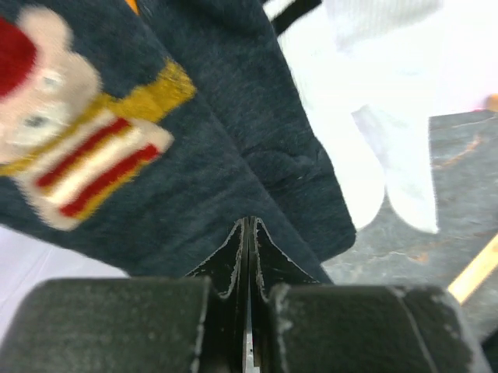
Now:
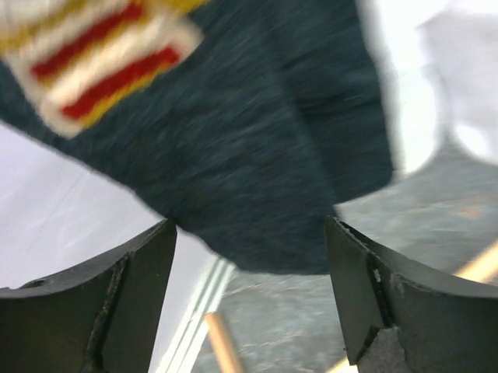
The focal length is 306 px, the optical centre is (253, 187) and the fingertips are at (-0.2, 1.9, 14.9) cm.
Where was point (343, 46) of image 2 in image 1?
[287, 137]
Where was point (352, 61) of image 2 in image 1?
[296, 148]
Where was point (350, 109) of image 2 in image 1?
[301, 185]
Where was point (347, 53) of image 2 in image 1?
[291, 142]
